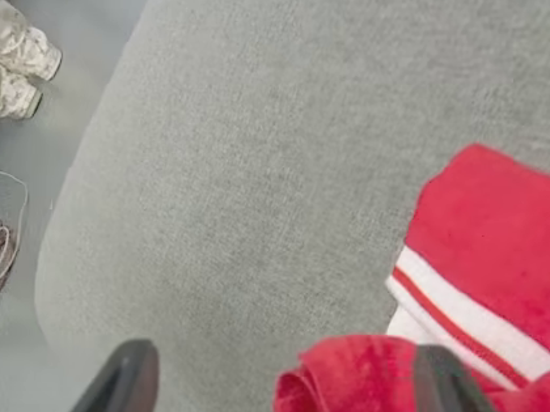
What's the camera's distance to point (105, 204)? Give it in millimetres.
456 millimetres
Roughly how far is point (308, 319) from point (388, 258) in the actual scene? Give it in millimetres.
44 millimetres
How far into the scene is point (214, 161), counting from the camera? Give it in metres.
0.354 metres
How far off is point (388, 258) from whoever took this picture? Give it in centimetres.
23.2 centimetres
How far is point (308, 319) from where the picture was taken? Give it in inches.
10.0 inches
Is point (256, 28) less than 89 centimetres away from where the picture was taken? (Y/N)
Y
